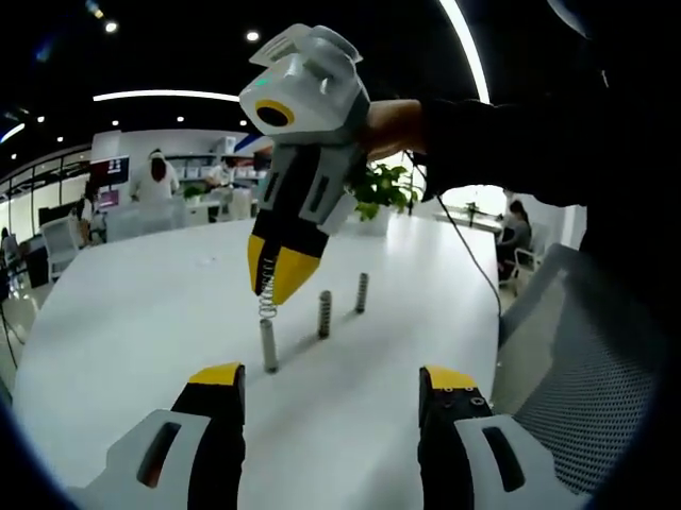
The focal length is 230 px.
Q: depth from camera for the sprung pins at (x=325, y=315)
Answer in cm. Tell me briefly.
A: The sprung pins at (x=325, y=315) sits 25.3 cm from the camera.
Q: depth from camera for point (x=412, y=306)
Answer in cm. Tell me briefly.
A: Point (x=412, y=306) sits 35.0 cm from the camera.
Q: depth from camera for the pin at (x=268, y=346)
Answer in cm. Tell me briefly.
A: The pin at (x=268, y=346) sits 18.9 cm from the camera.
Q: depth from camera for point (x=246, y=132)
Answer in cm. Tell me briefly.
A: Point (x=246, y=132) sits 401.7 cm from the camera.
Q: depth from camera for point (x=511, y=275)
Answer in cm. Tell me briefly.
A: Point (x=511, y=275) sits 266.3 cm from the camera.
Q: depth from camera for point (x=243, y=193)
Answer in cm. Tell me briefly.
A: Point (x=243, y=193) sits 274.5 cm from the camera.
Q: From where the camera sits, does point (x=446, y=89) lie nearer than point (x=332, y=124)? (yes/no)
A: No.
